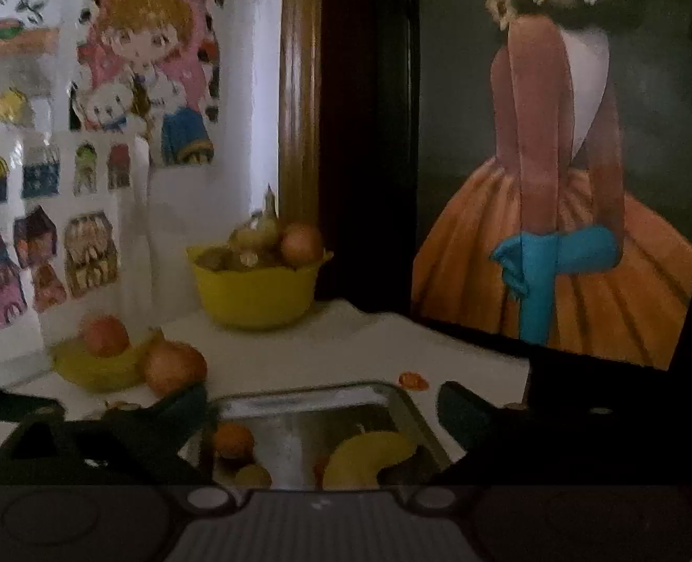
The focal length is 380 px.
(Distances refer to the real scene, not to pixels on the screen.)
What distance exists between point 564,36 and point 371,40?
39.4 cm

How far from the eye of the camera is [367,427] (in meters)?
0.34

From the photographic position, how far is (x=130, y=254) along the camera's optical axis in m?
0.48

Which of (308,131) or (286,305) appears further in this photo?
(308,131)

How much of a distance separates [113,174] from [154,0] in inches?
10.72

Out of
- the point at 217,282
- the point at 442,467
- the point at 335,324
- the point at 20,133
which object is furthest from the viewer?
the point at 335,324

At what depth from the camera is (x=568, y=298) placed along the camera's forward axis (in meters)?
0.66

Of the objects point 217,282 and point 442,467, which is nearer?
point 442,467

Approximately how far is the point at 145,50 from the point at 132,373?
1.431 feet

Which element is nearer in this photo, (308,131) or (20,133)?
(20,133)

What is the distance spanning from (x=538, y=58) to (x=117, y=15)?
698mm

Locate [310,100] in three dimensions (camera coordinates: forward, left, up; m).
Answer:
(0.579, 0.053, 0.292)

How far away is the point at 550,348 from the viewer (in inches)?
27.53

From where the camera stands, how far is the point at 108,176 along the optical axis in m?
0.42

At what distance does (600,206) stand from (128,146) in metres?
0.78

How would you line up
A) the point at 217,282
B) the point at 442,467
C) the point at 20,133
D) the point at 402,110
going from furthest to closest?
the point at 402,110, the point at 217,282, the point at 20,133, the point at 442,467

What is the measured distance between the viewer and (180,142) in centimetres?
52.4

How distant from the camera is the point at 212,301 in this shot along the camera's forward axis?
20.14 inches

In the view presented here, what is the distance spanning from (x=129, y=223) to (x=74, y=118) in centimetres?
16.9

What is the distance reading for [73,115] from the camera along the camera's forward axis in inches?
14.09

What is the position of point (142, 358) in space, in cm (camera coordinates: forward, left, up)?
(38.4, 22.6, -8.6)

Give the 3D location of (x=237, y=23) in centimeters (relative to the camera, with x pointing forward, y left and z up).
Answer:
(55.0, 18.2, 45.5)

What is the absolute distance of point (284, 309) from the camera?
52.2cm
